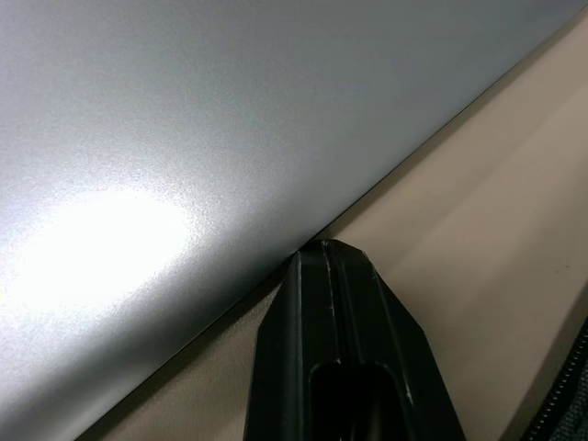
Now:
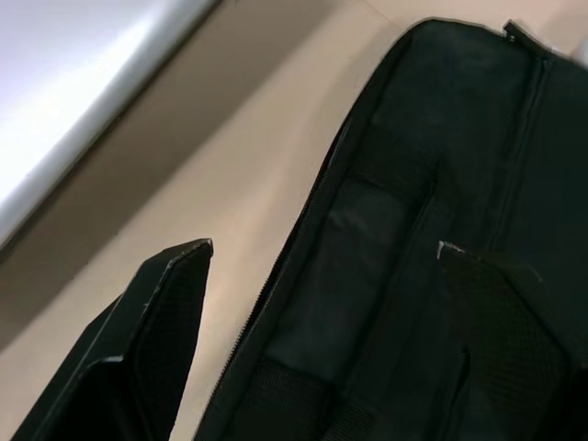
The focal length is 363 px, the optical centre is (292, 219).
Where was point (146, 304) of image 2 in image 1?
on the gripper
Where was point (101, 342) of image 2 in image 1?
on the gripper
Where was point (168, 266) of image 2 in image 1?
on the gripper
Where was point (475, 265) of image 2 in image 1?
on the gripper
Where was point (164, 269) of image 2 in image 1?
on the gripper
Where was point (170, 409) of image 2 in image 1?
on the gripper
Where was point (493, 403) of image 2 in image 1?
on the gripper
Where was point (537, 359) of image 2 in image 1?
on the gripper
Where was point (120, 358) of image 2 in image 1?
on the gripper
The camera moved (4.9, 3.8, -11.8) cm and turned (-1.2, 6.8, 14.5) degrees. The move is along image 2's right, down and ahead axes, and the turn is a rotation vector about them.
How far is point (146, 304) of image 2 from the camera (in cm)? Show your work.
Same point in image 1: it moves with the camera, so can't triangulate
Depth ≈ 6.6 cm
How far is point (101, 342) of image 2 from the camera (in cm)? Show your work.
Same point in image 1: it moves with the camera, so can't triangulate
Depth ≈ 6.0 cm
